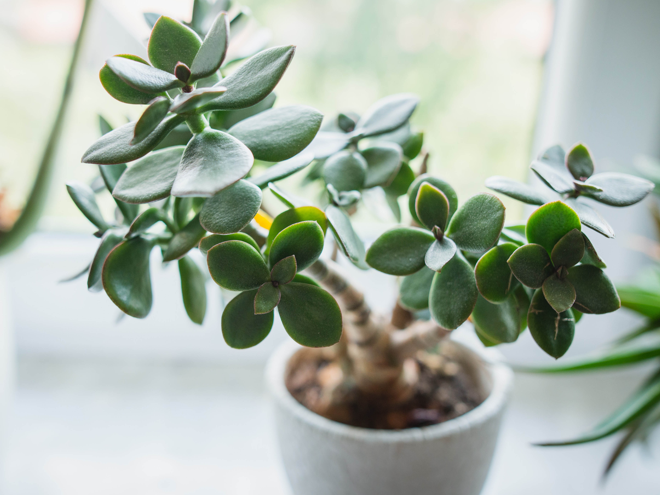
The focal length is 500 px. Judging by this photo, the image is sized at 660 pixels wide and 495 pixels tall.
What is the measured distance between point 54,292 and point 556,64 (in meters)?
0.78

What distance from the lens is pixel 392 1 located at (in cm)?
70

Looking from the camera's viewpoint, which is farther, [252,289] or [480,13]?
[480,13]

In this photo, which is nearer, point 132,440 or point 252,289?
point 252,289

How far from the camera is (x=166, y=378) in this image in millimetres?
756

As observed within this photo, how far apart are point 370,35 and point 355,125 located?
16.7 inches

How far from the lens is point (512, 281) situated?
0.26m

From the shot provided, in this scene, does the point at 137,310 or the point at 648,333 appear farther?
the point at 648,333

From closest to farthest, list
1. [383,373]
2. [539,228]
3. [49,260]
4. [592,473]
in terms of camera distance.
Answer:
[539,228] < [383,373] < [592,473] < [49,260]

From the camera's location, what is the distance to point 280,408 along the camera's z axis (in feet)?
1.35

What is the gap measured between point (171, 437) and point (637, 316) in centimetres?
65

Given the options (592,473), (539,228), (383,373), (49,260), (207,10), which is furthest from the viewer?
(49,260)

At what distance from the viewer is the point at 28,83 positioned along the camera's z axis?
78 cm

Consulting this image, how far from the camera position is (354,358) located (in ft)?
1.49

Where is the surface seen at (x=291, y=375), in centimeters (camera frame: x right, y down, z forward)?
(-4, 13, 50)

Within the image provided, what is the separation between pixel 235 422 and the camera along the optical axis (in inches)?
26.9

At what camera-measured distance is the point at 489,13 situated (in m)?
0.73

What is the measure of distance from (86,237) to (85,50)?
35cm

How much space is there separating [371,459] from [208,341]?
46cm

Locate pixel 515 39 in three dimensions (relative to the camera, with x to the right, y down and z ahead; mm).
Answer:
(268, -300, 725)

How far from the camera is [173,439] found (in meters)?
0.65

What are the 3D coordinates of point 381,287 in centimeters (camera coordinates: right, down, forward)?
(8, 6, 75)

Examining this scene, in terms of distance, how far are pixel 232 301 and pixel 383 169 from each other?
14 cm
